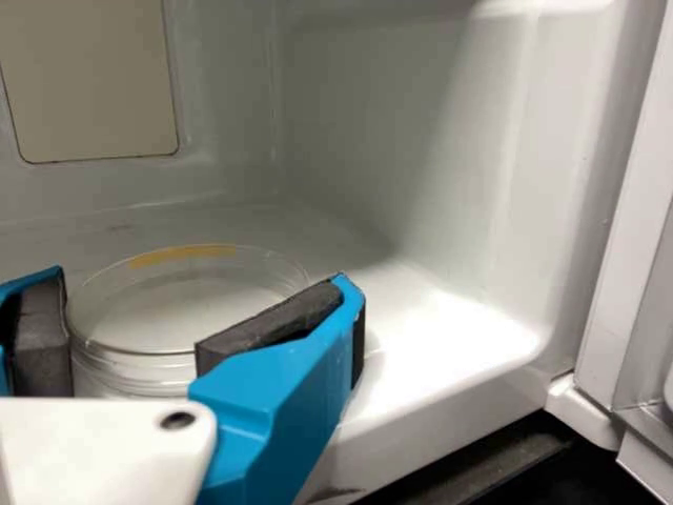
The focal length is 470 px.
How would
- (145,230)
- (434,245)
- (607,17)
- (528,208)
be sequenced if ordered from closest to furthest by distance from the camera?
(607,17), (528,208), (434,245), (145,230)

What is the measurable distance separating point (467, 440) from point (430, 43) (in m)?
0.166

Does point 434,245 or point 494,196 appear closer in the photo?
point 494,196

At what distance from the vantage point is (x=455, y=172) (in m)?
0.209

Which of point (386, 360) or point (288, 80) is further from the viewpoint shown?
point (288, 80)

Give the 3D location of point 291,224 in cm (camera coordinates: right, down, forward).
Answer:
(-2.7, -1.6, 31.3)

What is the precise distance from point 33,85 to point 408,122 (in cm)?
22.9

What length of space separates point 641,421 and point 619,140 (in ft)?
0.321

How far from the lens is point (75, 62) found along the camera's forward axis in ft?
0.959

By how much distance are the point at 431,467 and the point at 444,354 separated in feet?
0.146

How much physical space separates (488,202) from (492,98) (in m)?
0.041

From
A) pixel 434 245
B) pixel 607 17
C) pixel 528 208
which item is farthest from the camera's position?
pixel 434 245

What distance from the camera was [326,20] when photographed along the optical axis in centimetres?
28.1

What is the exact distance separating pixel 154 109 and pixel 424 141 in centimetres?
19.5

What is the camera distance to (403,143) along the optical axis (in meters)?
0.240

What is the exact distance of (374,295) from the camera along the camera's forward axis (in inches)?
9.10

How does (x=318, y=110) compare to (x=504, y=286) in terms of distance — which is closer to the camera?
(x=504, y=286)

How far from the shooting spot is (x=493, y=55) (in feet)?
0.584

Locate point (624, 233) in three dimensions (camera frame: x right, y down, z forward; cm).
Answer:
(9.9, -0.5, 16.2)

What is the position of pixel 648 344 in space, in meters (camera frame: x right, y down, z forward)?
(0.106, 0.032, 0.160)

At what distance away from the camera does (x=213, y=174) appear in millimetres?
352

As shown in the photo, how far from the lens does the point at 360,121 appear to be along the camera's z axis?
272mm

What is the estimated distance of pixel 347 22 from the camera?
26.3 cm
